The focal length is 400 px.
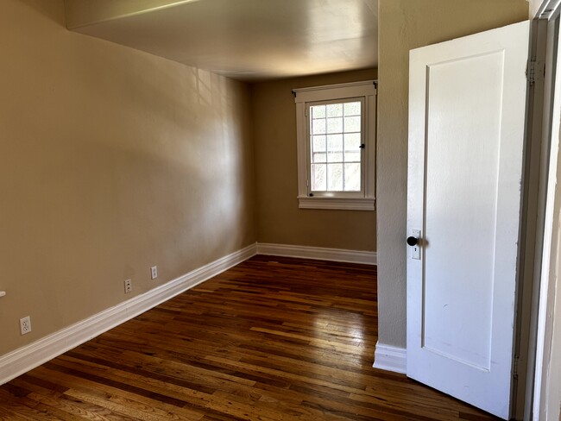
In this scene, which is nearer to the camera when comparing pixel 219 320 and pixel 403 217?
pixel 403 217

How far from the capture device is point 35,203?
2.74 m

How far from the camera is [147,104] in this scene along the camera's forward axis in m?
3.71

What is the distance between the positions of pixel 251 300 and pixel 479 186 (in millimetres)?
2501

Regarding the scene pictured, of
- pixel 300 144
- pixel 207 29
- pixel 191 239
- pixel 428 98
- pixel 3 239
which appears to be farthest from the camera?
pixel 300 144

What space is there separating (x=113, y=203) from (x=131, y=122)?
0.75 m

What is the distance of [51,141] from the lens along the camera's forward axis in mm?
2832

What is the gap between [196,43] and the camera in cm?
340

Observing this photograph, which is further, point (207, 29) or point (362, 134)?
point (362, 134)

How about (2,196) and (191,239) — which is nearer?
(2,196)

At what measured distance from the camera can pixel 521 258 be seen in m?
1.95

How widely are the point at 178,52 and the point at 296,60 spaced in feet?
4.05

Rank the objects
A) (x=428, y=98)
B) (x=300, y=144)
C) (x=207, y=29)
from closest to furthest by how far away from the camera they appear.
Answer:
(x=428, y=98) < (x=207, y=29) < (x=300, y=144)

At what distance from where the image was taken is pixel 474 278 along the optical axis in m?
2.10

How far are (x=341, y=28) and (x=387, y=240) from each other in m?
1.73

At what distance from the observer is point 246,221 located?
5.53m

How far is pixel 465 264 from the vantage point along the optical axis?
212 centimetres

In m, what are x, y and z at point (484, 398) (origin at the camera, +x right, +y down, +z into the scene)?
(1.10, 1.01, 2.13)

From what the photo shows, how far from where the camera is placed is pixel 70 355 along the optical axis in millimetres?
2885

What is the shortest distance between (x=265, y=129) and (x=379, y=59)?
10.7 feet

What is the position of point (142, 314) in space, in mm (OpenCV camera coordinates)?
(-1266, 956, 3635)

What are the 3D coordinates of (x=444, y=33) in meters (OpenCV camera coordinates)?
(0.89, -0.96, 2.14)

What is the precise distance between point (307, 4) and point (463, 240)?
1.77 m
